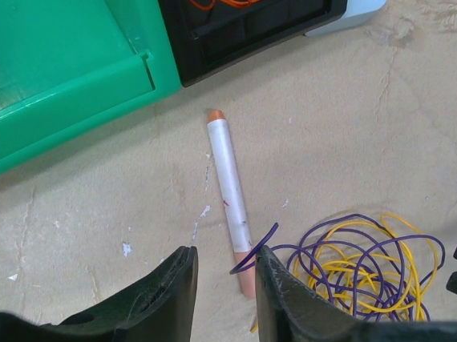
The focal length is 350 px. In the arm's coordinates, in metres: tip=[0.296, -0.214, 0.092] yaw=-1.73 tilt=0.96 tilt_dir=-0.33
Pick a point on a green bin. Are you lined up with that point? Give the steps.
Green bin: at (24, 70)
Spot straight below the gripper: (201, 246)
Gap right in the picture ≈ -0.108 m
Gap up in the picture ≈ 0.105 m
Picture right, in the arm's axes = (cos(yaw), sin(yaw)) = (cos(-1.73), sin(-1.73)) = (-0.159, -0.987)
Picture up, in the arm's axes = (-sin(yaw), cos(yaw)) = (0.987, -0.159)
Move = gap right · picture right + gap up · picture up = -0.108 · (-0.159, -0.987) + 0.105 · (0.987, -0.159) = (0.121, 0.090) m
Goal = tip + move = (0.296, -0.214) + (0.121, 0.090) = (0.417, -0.124) m
Distance to move = √(0.121² + 0.090²) = 0.151 m
Lined up (within 0.02 m)? 0.151 ≥ 0.02, so no
